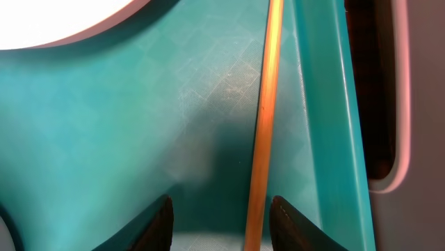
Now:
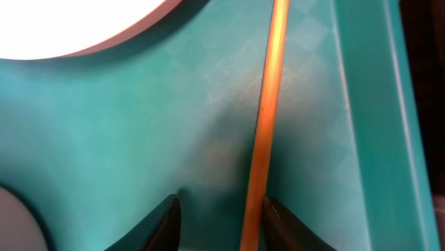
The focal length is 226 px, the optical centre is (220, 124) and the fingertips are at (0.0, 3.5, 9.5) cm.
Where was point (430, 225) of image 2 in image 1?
[366, 204]
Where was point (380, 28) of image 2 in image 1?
[331, 36]
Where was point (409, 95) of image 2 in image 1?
[353, 98]
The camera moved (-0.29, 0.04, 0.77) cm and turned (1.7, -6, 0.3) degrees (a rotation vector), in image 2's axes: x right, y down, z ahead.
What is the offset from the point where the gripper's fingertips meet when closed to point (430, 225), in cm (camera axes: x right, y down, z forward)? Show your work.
Same point in image 1: (366, 204)
Lens distortion: small
Without the rotation = (366, 204) rotated by (-1.7, 6, -0.3) degrees = (405, 217)
Parallax in x = 405 - 430 = -25 px
Pixels from centre = 405 - 220 = 185 px
Depth = (focal length * move right - pixels from centre * move ahead) / parallax = (226 * (-0.29) - 185 * 0.77) / (-25) = (-65.54 - 142.45) / (-25) = -207.99 / (-25) = 8.3 cm
Right of the camera = (x - centre x) * depth / focal length = (430 - 220) * 8.3 / 226 = 7.7 cm
Down from the camera = (y - centre y) * depth / focal length = (225 - 124) * 8.3 / 226 = 3.7 cm
Offset = (right, down, depth) - fingertips = (7.7, 3.7, 8.3) - (0.0, 3.5, 9.5) = (7.7, 0.2, -1.2) cm
Between the fingers? no
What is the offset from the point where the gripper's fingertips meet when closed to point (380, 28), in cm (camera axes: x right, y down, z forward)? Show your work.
Same point in image 1: (331, 36)
Lens distortion: small
Without the rotation = (331, 36) rotated by (-1.7, 6, -0.3) degrees = (360, 38)
Parallax in x = 360 - 380 = -20 px
Pixels from centre = 360 - 220 = 140 px
Depth = (focal length * move right - pixels from centre * move ahead) / parallax = (226 * (-0.29) - 140 * 0.77) / (-20) = (-65.54 - 107.8) / (-20) = -173.34 / (-20) = 8.7 cm
Right of the camera = (x - centre x) * depth / focal length = (380 - 220) * 8.7 / 226 = 6.2 cm
Down from the camera = (y - centre y) * depth / focal length = (28 - 124) * 8.7 / 226 = -3.7 cm
Offset = (right, down, depth) - fingertips = (6.2, -3.7, 8.7) - (0.0, 3.5, 9.5) = (6.2, -7.2, -0.8) cm
Between the fingers? no
